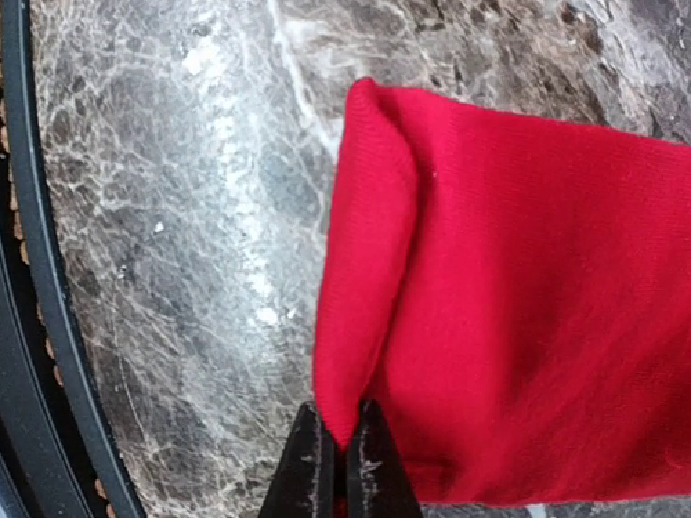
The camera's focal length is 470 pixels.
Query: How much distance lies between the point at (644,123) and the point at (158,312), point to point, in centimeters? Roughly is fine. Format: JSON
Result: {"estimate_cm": 11}
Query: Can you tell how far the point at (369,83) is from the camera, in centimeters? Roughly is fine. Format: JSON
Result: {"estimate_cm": 8}
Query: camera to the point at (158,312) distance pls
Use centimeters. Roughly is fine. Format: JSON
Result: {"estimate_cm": 9}
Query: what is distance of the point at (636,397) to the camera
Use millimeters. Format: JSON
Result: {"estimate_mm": 83}
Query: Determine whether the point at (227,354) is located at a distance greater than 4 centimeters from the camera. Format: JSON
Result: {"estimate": true}
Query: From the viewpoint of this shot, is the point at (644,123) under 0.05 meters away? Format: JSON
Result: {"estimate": false}
